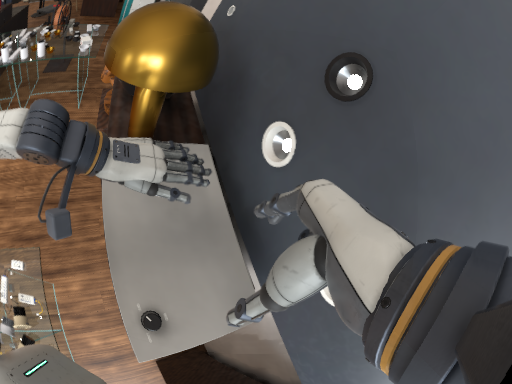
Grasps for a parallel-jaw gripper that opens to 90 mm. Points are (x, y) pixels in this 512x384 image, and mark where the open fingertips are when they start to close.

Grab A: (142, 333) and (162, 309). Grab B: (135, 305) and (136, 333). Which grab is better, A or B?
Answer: A

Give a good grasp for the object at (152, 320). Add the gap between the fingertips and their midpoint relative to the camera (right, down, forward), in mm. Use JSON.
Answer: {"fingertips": [[139, 328], [162, 312]], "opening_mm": 51, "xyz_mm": [-171, 209, 261]}

